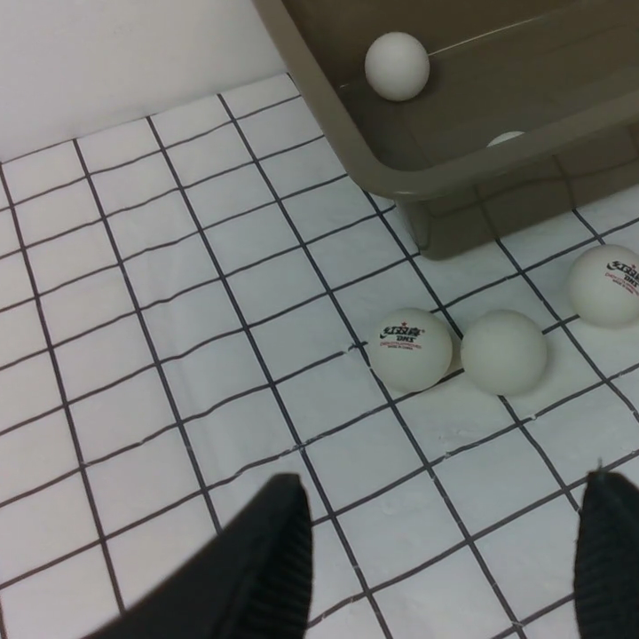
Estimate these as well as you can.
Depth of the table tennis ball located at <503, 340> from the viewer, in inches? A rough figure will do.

14 in from the camera.

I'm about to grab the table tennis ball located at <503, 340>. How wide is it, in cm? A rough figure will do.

Probably around 4 cm.

